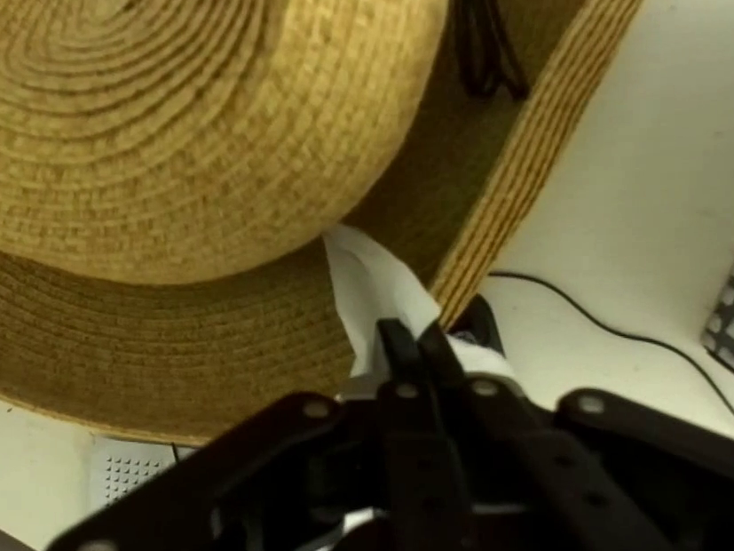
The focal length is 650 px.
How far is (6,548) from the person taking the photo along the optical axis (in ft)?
0.93

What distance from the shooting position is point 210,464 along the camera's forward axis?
0.336 feet

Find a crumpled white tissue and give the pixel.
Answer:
[375, 287]

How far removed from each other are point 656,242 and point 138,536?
191mm

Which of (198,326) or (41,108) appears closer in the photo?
(41,108)

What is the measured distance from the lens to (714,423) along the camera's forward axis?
0.23 m

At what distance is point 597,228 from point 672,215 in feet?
0.07

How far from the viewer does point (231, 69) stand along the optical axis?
0.12 meters

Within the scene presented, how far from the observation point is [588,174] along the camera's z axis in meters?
0.22

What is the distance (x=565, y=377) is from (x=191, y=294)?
13.1 centimetres

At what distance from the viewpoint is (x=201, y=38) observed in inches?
4.70

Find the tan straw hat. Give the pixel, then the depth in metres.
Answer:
[122, 135], 0.124 metres

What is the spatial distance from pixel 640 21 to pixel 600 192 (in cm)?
5.2

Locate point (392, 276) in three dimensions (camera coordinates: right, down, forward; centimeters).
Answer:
(0.6, 0.0, 16.4)

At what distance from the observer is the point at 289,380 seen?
18.1 centimetres

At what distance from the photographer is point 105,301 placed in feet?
0.64

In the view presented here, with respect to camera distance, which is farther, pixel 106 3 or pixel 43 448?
pixel 43 448

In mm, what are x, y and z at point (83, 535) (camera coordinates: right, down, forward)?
(-39, 36, 86)

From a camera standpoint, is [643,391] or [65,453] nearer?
[643,391]
